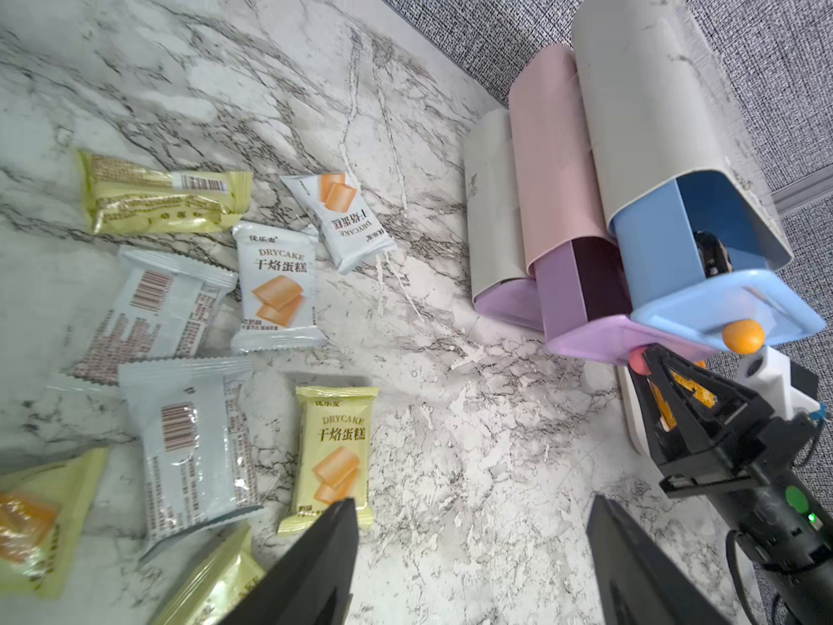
Prompt: Which direction, left or right, would you tug the yellow-green packet at (226,576) to get it nearer the middle of the image? Answer in JSON.
Response: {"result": "right"}

Prompt: Which would a lidar pulse from the camera bounce back from sooner: the marble at (306,85) or the yellow-green packet at (226,576)? Answer in JSON.
Response: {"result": "the yellow-green packet"}

